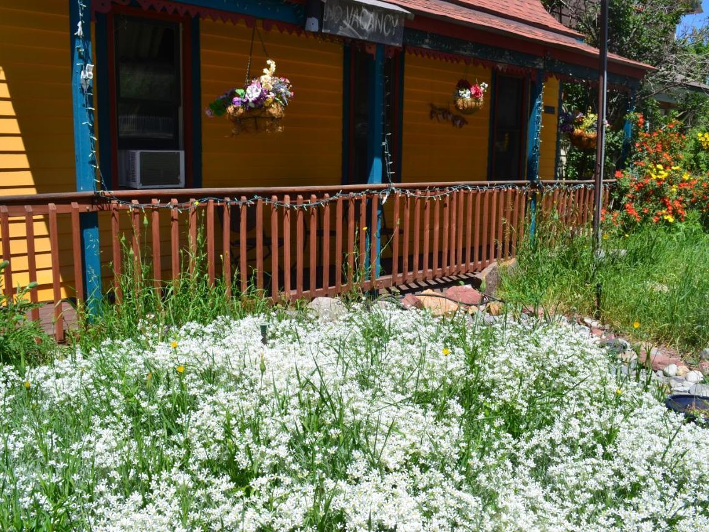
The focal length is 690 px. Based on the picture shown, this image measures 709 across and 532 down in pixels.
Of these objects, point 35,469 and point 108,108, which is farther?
point 108,108

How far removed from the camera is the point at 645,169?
1134 cm

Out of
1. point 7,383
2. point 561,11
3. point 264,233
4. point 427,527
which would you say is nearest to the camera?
point 427,527

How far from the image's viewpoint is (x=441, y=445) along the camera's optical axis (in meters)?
3.21

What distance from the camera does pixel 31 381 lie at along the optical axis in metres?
3.99

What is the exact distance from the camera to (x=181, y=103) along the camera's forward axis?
7.33 m

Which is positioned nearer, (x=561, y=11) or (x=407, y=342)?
(x=407, y=342)

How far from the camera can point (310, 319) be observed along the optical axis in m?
5.78

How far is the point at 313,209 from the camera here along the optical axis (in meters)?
6.62

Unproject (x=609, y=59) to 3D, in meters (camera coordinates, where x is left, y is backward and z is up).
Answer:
(-3.98, -10.84, 3.23)

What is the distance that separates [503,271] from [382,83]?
265 cm

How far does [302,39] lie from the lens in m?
8.38

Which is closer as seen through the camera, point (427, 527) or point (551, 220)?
point (427, 527)

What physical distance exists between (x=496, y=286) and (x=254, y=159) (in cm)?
321

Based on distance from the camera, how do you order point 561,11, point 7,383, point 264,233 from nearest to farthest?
point 7,383, point 264,233, point 561,11

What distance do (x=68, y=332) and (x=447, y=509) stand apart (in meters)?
3.23

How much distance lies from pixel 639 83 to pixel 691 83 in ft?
22.1

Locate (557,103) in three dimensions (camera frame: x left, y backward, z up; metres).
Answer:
(-3.82, -13.04, 3.05)

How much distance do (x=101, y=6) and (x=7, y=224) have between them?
5.67 feet

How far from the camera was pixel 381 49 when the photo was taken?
23.5 feet

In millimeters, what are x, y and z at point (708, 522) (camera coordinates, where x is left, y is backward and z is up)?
(-1466, -2870, -1064)

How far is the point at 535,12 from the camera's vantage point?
12.0 meters

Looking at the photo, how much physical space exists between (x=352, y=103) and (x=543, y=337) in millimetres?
5427
